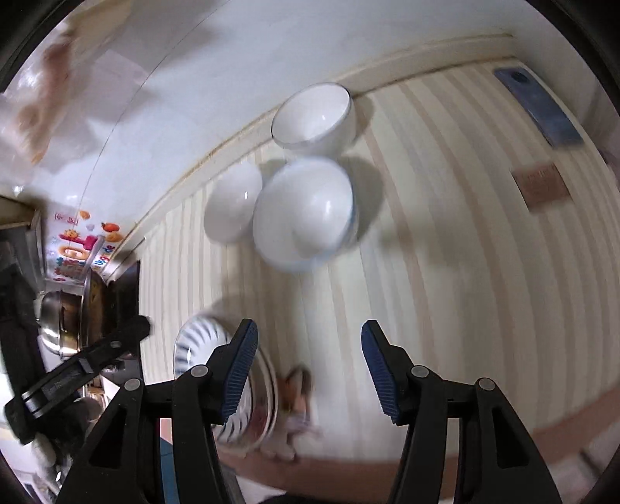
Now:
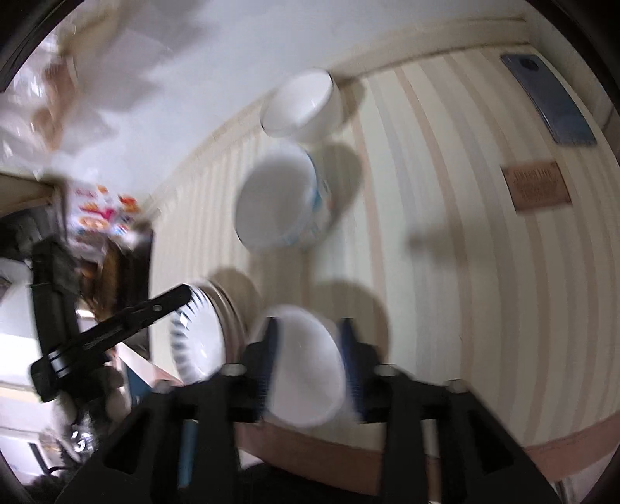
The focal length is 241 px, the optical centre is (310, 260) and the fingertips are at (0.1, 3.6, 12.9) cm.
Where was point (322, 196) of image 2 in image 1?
[355, 206]
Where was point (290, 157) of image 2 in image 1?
[316, 166]
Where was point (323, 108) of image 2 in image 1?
[344, 119]
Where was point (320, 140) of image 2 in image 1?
[335, 154]
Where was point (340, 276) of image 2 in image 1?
[373, 289]
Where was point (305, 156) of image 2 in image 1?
[334, 165]
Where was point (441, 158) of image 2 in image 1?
[458, 168]
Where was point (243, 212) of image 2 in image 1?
[263, 227]
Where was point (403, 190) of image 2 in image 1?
[428, 200]
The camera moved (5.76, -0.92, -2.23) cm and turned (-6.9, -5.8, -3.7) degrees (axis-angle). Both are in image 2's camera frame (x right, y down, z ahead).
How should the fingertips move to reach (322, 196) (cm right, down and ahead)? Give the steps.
Match in image 1: (355, 206)
Lens distortion: small
Corrected for the turn = (355, 206) rotated by (6.9, 5.8, 3.7) degrees = (388, 177)
Parallax in x = 388 - 322 = 66 px
Pixels from centre = 388 - 310 = 78 px
Depth = (focal length * move right - pixels from centre * move ahead) / parallax = (241 * 5.76 - 78 * (-2.23)) / 66 = (1388.16 - (-173.94)) / 66 = 1562.1 / 66 = 23.7 cm
Right of the camera ~ 1.3 cm
Down from the camera ~ -6.4 cm
From the fingertips = (right, down, depth) - fingertips = (1.3, -6.4, 23.7) - (0.1, 3.6, 12.9) = (1.2, -10.0, 10.8) cm
Would the fingertips close on that exact spot? no
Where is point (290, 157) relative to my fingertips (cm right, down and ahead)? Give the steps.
Match in image 1: (316, 166)
Lens distortion: small
Corrected for the turn = (316, 166) rotated by (6.9, 5.8, 3.7) degrees = (349, 131)
Parallax in x = 349 - 290 = 59 px
Pixels from centre = 349 - 310 = 39 px
Depth = (focal length * move right - pixels from centre * move ahead) / parallax = (241 * 5.76 - 39 * (-2.23)) / 59 = (1388.16 - (-86.97)) / 59 = 1475.13 / 59 = 25.0 cm
Right of the camera ~ -2.2 cm
Down from the camera ~ -11.5 cm
From the fingertips = (right, down, depth) - fingertips = (-2.2, -11.5, 25.0) - (0.1, 3.6, 12.9) = (-2.3, -15.1, 12.1) cm
Would the fingertips close on that exact spot? no
